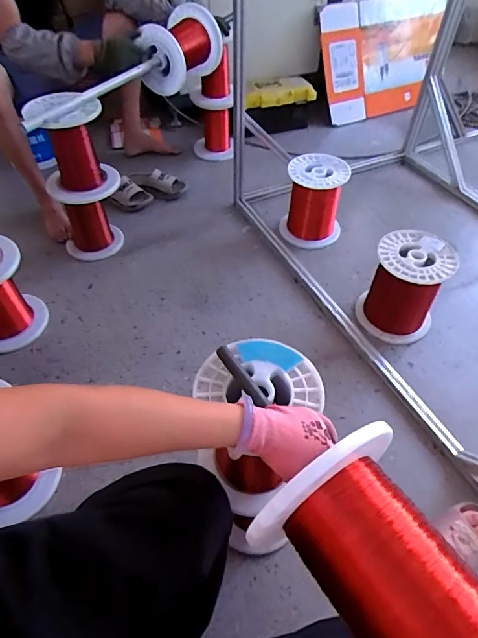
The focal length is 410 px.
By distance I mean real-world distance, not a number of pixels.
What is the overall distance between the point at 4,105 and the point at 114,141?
91.8 centimetres

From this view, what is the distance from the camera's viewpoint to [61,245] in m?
1.404

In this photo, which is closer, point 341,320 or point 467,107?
point 341,320

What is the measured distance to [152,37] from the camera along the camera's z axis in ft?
4.217

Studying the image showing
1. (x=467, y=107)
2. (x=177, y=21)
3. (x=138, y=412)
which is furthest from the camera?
(x=467, y=107)

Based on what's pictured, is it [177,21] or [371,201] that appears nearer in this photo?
[177,21]

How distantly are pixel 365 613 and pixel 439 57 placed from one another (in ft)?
5.685

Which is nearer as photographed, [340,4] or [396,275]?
[396,275]

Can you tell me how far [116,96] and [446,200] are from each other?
4.462 ft

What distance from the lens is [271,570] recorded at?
2.601 feet

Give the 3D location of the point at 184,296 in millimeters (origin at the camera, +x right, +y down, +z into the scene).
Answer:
(-165, -68, 1262)

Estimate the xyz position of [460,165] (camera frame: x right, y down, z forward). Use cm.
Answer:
(94.8, -65.7, 176.9)

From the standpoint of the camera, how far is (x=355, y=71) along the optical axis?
1894 mm

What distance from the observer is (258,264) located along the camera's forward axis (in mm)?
1337

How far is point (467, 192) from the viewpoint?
1.531 metres

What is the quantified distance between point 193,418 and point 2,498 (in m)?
0.684

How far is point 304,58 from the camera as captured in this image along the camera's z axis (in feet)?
6.600

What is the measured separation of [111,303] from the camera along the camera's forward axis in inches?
48.42

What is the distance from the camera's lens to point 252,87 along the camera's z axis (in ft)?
6.204

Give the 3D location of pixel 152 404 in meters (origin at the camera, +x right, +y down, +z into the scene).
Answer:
(-0.081, 0.080, 0.389)

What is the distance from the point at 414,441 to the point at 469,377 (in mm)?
274

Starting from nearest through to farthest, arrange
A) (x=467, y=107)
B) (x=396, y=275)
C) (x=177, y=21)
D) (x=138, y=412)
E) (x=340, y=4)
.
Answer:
(x=138, y=412), (x=396, y=275), (x=177, y=21), (x=340, y=4), (x=467, y=107)

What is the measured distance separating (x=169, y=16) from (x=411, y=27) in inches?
49.02
